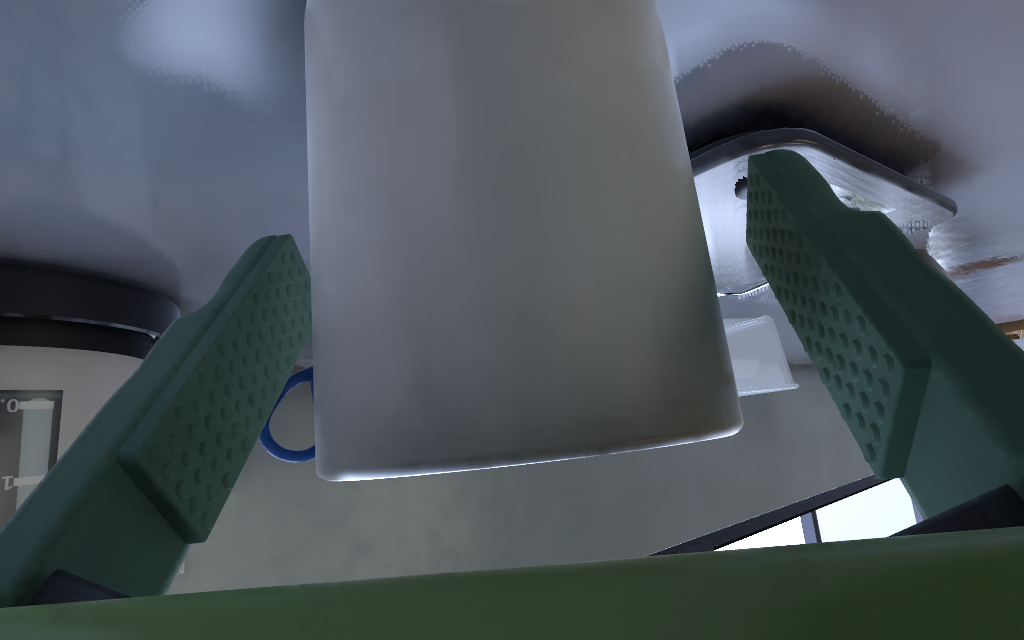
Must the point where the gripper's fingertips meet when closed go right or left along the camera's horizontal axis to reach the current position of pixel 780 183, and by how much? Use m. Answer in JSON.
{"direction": "right", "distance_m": 0.051}

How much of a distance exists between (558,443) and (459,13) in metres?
0.067

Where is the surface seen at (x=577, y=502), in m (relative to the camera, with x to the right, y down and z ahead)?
(0.089, 0.249, 0.840)

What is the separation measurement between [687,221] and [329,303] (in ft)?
0.201

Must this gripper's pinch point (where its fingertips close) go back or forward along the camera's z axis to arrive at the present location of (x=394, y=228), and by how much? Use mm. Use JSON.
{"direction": "back", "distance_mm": 52}

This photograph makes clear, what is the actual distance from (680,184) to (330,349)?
6.5 centimetres

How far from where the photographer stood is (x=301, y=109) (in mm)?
165

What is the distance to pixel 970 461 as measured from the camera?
6.9 cm

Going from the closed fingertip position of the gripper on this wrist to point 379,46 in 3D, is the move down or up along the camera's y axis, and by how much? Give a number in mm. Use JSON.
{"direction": "up", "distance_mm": 25}

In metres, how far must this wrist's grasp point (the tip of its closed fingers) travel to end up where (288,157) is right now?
0.089

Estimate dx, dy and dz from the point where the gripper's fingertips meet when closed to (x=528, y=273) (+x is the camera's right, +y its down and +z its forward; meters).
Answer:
(0.001, 0.013, -0.058)

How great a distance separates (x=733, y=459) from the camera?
3.717 ft

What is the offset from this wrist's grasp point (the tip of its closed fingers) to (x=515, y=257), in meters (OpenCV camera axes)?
(0.000, 0.010, -0.057)

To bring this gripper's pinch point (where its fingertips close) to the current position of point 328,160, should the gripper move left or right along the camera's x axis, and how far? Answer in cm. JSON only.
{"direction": "left", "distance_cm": 3.2}

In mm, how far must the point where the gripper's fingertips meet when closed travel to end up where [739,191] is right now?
100

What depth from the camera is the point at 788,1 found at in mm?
144

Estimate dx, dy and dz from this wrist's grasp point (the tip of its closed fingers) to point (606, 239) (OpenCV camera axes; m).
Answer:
(0.013, 0.007, -0.054)

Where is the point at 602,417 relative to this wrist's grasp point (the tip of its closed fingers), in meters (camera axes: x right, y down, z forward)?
(0.011, 0.033, -0.061)

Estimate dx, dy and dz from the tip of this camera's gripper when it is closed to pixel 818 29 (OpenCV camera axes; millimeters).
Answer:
(77, -54, 11)

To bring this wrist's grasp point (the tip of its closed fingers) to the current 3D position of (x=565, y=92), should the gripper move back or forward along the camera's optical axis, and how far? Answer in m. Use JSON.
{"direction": "back", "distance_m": 0.050}
